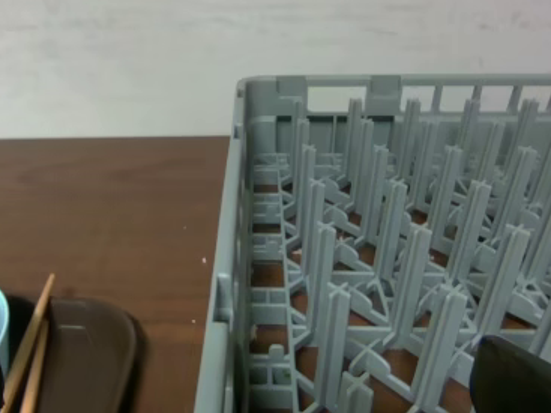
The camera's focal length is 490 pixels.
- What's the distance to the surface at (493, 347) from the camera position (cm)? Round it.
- Roughly 9 cm.
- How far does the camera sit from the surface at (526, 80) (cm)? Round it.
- Looks like 49 cm.
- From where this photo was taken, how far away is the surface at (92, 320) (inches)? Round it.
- Looks like 13 in.
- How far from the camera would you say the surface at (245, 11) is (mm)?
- The surface at (245, 11) sits about 540 mm away.
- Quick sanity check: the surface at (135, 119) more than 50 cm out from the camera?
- yes
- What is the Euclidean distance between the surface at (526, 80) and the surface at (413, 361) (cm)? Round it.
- Straight line: 33 cm.
